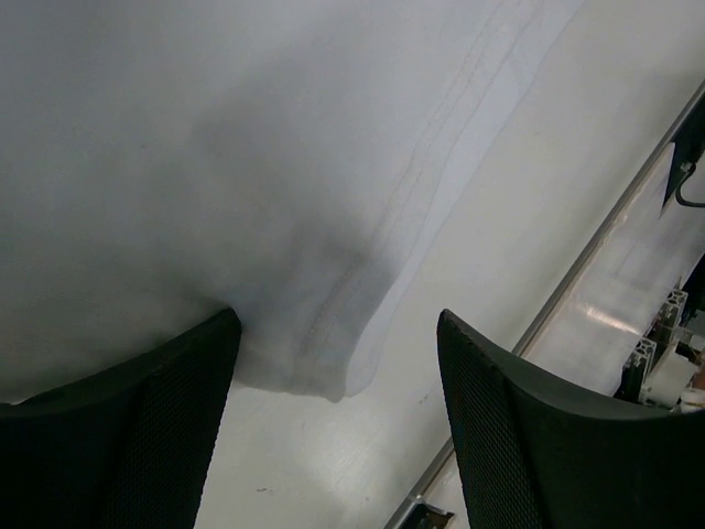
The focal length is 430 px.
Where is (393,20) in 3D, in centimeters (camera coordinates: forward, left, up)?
(14.1, -1.3, 8.1)

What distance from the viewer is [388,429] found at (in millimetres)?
271

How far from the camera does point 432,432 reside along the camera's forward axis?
1.049 feet

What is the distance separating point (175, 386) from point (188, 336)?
0.065 feet

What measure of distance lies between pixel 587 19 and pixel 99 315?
0.904ft

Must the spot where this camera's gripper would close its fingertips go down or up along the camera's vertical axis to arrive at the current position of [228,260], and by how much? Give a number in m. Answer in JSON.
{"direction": "up", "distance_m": 0.019}

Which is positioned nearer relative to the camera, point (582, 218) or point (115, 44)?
point (115, 44)

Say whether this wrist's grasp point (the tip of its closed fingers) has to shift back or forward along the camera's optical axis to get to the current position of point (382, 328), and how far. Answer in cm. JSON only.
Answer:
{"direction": "forward", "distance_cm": 7.0}

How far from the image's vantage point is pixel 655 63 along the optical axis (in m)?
0.326

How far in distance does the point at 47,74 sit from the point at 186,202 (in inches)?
1.72

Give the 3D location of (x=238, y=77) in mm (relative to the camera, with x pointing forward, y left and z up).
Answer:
(117, 31, 52)

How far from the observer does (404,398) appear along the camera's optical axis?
26.9 centimetres

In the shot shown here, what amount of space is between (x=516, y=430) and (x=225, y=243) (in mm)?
100

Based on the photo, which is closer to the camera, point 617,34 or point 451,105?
point 451,105

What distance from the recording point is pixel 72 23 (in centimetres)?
9.4

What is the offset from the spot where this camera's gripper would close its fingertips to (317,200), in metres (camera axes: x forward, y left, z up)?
(0.002, 0.006, 0.041)

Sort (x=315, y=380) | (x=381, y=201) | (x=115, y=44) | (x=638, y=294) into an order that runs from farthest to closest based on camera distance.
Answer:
(x=638, y=294) > (x=315, y=380) > (x=381, y=201) > (x=115, y=44)

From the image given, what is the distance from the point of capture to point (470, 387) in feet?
0.350

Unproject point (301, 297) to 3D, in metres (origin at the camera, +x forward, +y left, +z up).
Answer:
(0.170, 0.020, -0.011)

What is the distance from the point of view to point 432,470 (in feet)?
1.135

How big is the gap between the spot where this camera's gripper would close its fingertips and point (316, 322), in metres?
0.035

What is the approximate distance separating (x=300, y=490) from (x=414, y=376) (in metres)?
0.092

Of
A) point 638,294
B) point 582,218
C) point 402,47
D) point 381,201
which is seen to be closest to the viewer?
point 402,47

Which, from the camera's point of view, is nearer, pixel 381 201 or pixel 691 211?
pixel 381 201

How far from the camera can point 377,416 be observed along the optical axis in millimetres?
255

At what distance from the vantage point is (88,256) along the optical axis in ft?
0.379

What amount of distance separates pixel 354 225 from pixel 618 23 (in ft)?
0.748
